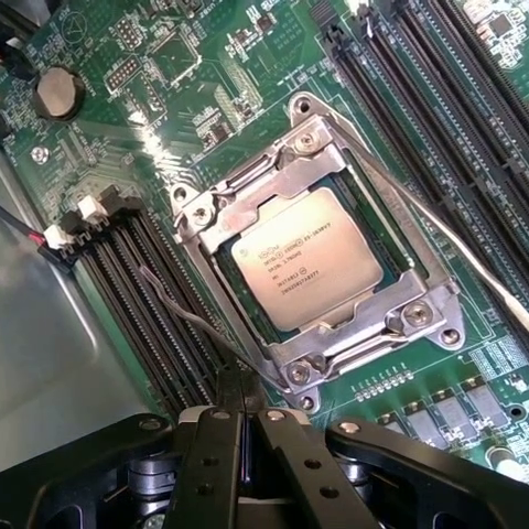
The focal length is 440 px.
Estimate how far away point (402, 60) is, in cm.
13.8
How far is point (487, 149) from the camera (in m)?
0.132
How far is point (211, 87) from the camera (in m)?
0.164
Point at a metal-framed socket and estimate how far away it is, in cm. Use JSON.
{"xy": [425, 320], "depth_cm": 14.2}
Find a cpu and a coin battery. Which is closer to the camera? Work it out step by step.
Cpu: pixel (306, 259), depth ~ 15.2 cm
Coin battery: pixel (58, 92), depth ~ 18.0 cm
Compare the depths: 15.2 < 18.0
Answer: cpu
